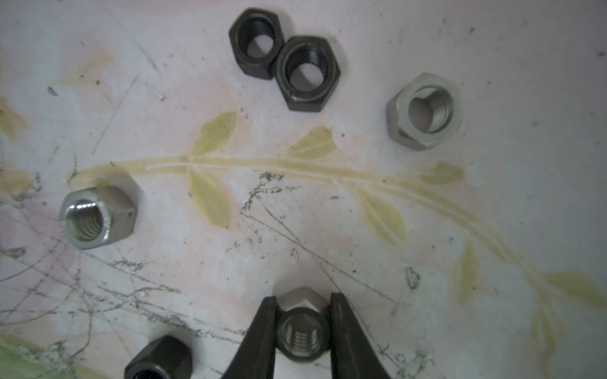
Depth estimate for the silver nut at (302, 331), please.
approx. 8.8 centimeters

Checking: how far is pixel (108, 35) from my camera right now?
approx. 9.8 centimeters

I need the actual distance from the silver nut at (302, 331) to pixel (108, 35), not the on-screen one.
approx. 15.1 centimeters

